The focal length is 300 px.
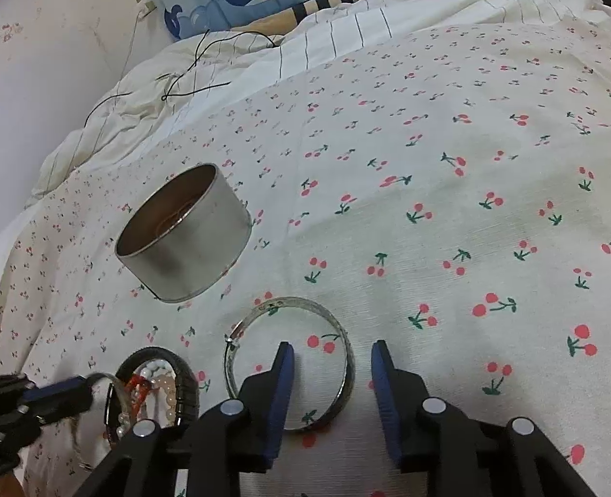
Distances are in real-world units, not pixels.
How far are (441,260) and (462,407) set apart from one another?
0.07 metres

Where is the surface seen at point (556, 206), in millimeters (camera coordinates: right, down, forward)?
(122, -25, 107)

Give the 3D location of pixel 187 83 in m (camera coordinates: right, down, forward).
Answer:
(-0.341, -0.472, 0.701)

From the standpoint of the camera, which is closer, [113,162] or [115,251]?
[115,251]

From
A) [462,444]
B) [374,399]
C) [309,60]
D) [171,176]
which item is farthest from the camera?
[309,60]

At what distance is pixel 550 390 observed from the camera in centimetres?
6.5

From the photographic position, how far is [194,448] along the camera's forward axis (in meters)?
0.06

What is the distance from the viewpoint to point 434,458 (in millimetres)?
55

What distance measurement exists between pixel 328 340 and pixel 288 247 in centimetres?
6.0

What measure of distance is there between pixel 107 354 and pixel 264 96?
1.215ft

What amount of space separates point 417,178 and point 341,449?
0.438 feet

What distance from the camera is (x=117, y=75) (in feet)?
2.63

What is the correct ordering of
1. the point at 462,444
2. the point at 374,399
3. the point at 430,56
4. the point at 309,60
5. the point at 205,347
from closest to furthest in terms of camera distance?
the point at 462,444 < the point at 374,399 < the point at 205,347 < the point at 430,56 < the point at 309,60

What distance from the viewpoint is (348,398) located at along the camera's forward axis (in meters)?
0.10

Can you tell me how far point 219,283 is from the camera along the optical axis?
184 mm

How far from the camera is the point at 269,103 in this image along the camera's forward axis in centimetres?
36.9

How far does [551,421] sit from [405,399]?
0.05 metres

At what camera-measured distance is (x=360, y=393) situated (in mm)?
103

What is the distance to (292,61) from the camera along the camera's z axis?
0.51 meters

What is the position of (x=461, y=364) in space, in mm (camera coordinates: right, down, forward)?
(57, 42, 92)

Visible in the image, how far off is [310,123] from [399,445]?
0.913ft

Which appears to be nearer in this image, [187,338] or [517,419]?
[517,419]
